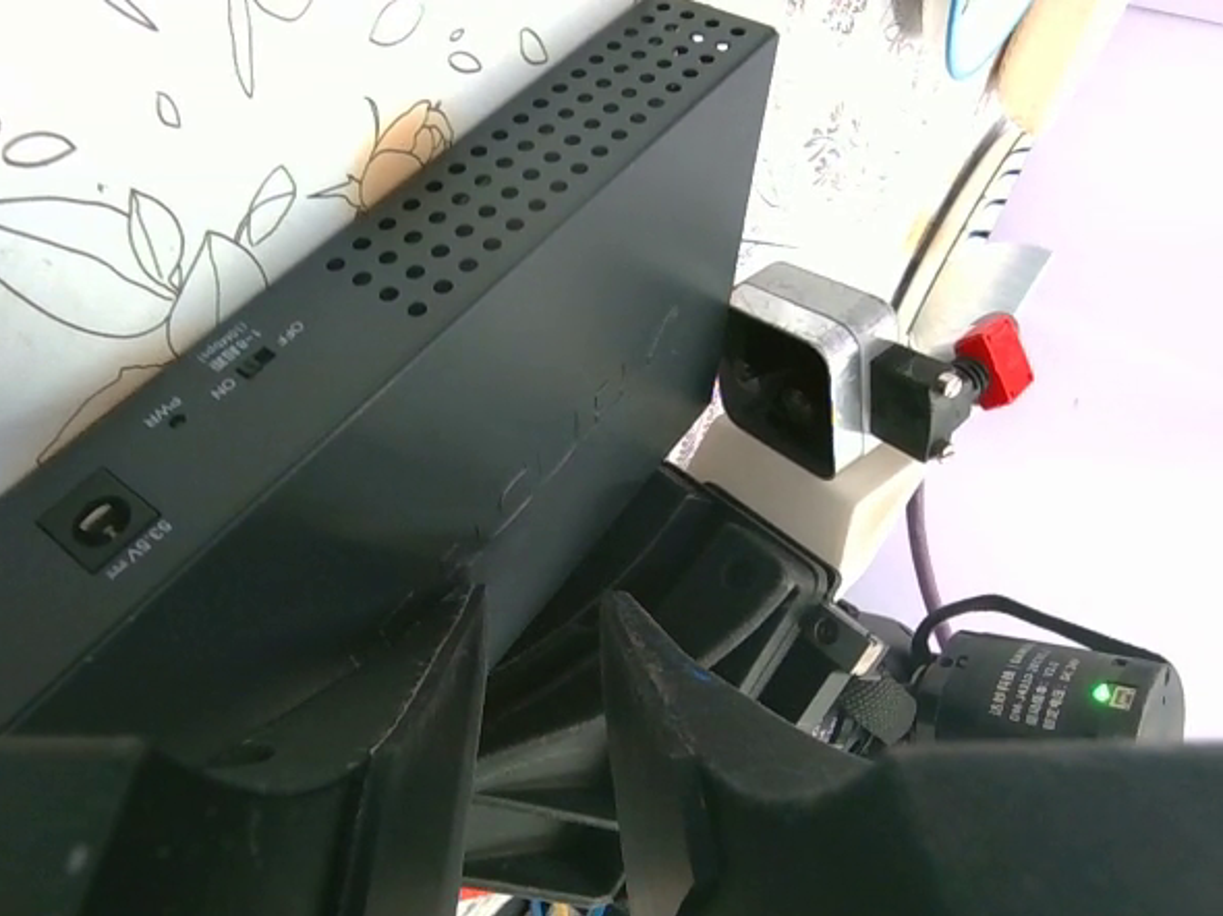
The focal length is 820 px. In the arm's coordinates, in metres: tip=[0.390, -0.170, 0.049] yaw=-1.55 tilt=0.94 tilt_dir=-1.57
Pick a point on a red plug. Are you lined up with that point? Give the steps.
Red plug: at (991, 342)
Spot straight below the gripper: (488, 572)
Error right in the picture: about 0.110 m
Error up in the picture: about 0.010 m
Picture right, in the arm's axes = (cos(yaw), sin(yaw)) = (cos(-1.55), sin(-1.55)) = (0.021, -1.000)
Picture up, in the arm's axes = (-sin(yaw), cos(yaw)) = (1.000, 0.021)
Move = error right * picture right + error up * picture up = 0.110 * (0.021, -1.000) + 0.010 * (1.000, 0.021) = (0.012, -0.110) m
Target = tip + move = (0.390, -0.170) + (0.012, -0.110) = (0.402, -0.280) m
Length of the move = sqrt(0.012^2 + (-0.110)^2) = 0.111 m
Lined up (within 0.02 m)? 0.111 >= 0.02, so no
